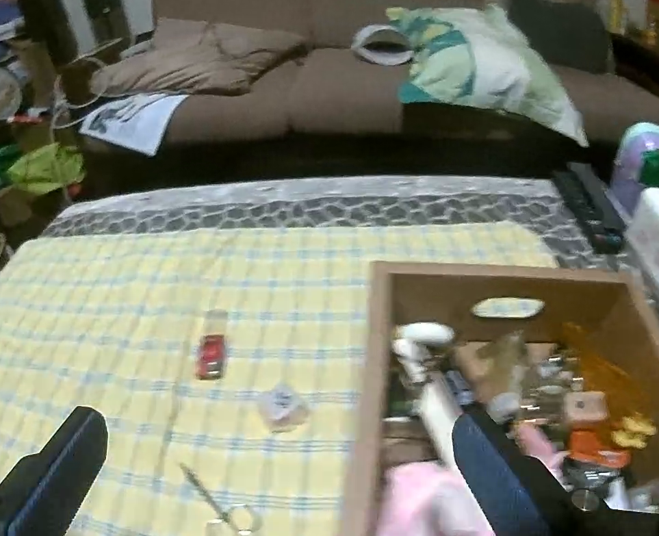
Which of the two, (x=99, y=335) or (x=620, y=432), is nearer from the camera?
(x=620, y=432)

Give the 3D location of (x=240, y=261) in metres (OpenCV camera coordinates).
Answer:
(-0.100, -0.007, 0.470)

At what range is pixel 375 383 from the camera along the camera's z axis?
0.790 feet

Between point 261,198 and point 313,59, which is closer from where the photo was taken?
point 261,198

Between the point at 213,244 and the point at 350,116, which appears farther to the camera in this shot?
the point at 350,116

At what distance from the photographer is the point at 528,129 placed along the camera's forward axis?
36.62 inches

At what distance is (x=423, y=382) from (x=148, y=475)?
0.219 meters

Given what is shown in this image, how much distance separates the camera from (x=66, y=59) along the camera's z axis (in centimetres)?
141.5

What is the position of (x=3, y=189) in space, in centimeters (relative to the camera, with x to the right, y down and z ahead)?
(-124.0, -32.3, 125.0)

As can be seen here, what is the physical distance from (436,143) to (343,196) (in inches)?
20.81

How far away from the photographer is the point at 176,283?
1.458ft

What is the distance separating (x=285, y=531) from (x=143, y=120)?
40.73 inches

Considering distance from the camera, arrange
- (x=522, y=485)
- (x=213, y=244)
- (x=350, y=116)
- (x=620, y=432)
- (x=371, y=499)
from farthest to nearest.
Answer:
(x=350, y=116) → (x=213, y=244) → (x=620, y=432) → (x=371, y=499) → (x=522, y=485)

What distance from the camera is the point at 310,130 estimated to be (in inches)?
39.38

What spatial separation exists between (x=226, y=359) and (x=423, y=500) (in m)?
0.235

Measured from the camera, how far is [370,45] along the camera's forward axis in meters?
1.084

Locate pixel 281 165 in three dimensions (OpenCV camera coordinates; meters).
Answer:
(-0.120, -0.264, 1.057)

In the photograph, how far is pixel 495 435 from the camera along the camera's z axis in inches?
3.82

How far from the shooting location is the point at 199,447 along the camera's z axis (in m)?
0.300

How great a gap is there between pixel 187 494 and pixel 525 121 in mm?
1024

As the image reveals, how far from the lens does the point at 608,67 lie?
115.2 cm

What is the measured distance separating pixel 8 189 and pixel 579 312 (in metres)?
1.727

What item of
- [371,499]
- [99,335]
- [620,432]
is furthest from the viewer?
[99,335]
